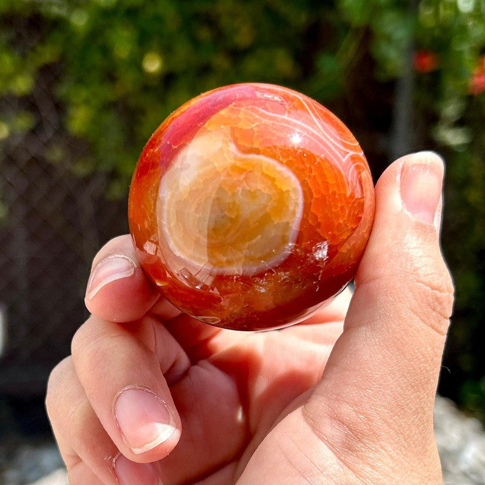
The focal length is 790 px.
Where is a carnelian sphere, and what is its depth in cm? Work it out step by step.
Location: (250, 207)
Edge pixels: (187, 313), (314, 102)
Span in pixels = √((314 - 187)² + (313 - 102)²) = 246 px
Actual span ≈ 5.8 cm
Distance from the camera = focal length × actual span / span in pixels = 790 × 5.8 / 246 = 18.6 cm
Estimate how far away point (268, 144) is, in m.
0.182
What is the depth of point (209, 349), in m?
0.260
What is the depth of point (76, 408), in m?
0.218
